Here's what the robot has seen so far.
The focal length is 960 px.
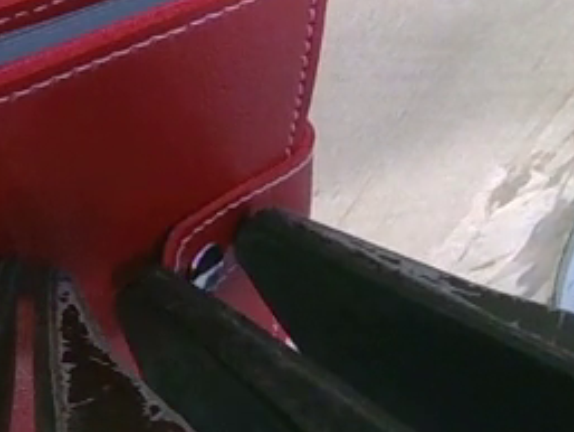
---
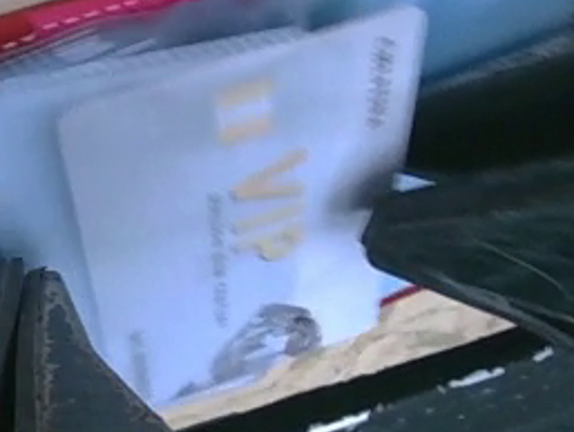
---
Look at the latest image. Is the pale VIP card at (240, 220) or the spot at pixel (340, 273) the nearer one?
the pale VIP card at (240, 220)

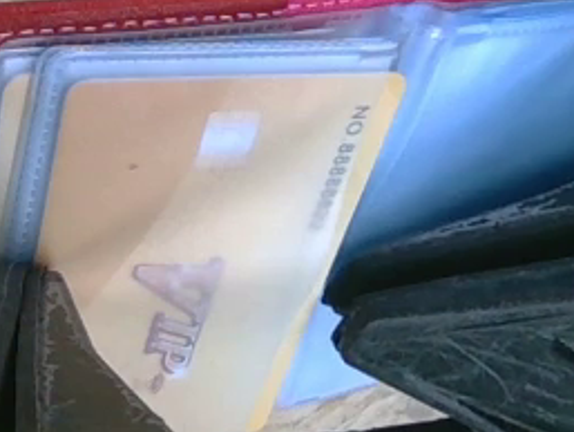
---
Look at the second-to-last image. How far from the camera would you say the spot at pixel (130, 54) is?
approximately 13.2 cm

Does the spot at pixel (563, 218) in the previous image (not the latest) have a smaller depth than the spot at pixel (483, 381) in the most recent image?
yes

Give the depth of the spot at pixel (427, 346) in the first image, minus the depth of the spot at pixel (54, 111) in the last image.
2.2 cm

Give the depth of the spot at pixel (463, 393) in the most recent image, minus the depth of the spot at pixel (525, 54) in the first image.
-5.9 cm

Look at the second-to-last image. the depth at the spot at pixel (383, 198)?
approximately 15.9 cm

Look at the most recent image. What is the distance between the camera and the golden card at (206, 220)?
approximately 15.8 cm

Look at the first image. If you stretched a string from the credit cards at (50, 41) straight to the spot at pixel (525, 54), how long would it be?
approximately 14.1 cm

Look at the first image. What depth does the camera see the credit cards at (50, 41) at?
approximately 13.3 cm

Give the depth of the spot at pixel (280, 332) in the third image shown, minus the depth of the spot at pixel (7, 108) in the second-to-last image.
7.1 cm

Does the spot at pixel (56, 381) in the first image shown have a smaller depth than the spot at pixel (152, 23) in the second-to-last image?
yes

